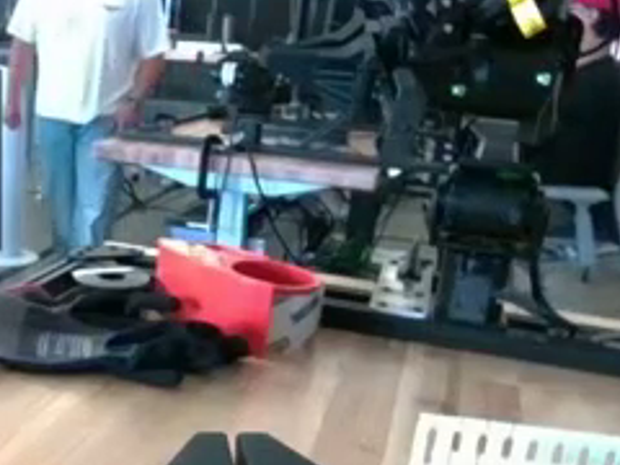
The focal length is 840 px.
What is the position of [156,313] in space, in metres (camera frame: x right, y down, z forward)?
(-0.126, 0.066, 0.675)

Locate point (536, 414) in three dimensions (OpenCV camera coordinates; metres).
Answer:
(0.155, 0.129, 0.616)

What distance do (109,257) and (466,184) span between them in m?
0.331

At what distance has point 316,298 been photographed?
2.313 feet

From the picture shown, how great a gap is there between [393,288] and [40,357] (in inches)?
14.15

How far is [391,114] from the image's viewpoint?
581mm

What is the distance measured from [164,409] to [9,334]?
14.4 centimetres

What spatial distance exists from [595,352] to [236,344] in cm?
29.3

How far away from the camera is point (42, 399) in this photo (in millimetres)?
540

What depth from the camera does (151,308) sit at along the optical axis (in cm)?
67.9

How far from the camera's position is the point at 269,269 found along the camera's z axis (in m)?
0.731

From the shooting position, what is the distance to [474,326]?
747 mm

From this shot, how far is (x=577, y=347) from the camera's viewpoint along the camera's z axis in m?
0.725

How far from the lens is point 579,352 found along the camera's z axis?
72.2cm

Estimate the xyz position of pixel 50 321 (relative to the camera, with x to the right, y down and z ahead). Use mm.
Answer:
(-202, 68, 627)

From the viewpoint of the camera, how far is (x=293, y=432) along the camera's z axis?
0.541 meters
